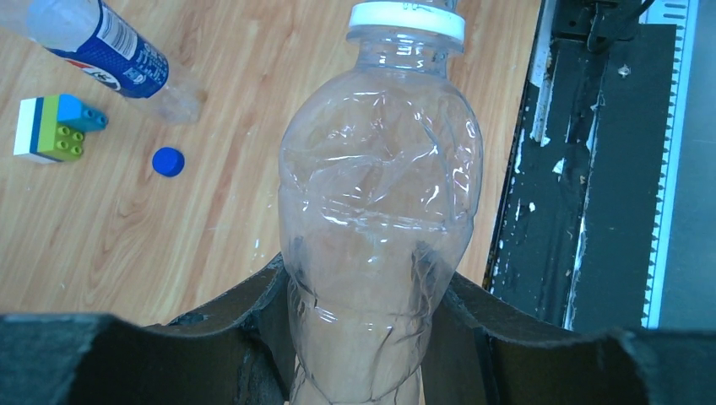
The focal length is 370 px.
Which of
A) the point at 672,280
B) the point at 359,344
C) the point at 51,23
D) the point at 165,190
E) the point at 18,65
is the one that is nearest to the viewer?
the point at 359,344

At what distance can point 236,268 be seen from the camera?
352 mm

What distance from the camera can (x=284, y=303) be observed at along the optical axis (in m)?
0.096

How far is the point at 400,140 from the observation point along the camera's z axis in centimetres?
8.7

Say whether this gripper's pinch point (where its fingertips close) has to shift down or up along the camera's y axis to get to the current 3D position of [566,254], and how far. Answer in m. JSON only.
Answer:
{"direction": "down", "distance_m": 0.024}

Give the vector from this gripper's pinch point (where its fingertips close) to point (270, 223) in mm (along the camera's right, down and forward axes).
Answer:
(-90, -1, 206)

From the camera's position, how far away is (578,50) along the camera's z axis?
342mm

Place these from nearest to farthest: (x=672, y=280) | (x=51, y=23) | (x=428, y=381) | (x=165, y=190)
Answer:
(x=428, y=381), (x=51, y=23), (x=672, y=280), (x=165, y=190)

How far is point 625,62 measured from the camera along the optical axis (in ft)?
1.077

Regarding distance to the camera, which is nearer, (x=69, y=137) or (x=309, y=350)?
(x=309, y=350)

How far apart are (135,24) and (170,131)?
0.508 ft

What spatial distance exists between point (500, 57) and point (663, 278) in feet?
0.780

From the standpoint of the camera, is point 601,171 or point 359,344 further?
point 601,171

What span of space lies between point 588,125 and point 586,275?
0.438 ft

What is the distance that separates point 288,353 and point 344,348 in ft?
0.068

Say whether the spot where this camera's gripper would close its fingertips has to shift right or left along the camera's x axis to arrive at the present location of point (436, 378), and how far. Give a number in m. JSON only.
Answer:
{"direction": "right", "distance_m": 0.021}

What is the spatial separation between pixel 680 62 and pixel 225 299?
420 mm

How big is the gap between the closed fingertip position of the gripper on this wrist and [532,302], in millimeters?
221

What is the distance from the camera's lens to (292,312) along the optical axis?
100 millimetres

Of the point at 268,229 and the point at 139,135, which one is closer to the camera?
the point at 268,229

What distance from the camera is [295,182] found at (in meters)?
0.093

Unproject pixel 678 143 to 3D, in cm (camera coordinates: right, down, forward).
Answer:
(26.9, -5.4, 30.9)

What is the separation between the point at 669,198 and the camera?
30.2 centimetres

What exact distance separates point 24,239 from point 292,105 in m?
0.332

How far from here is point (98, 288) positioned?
1.219 feet

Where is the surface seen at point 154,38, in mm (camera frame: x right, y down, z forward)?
(-246, -197, 423)

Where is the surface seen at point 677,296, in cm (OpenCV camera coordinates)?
(24.9, 7.2, 28.7)
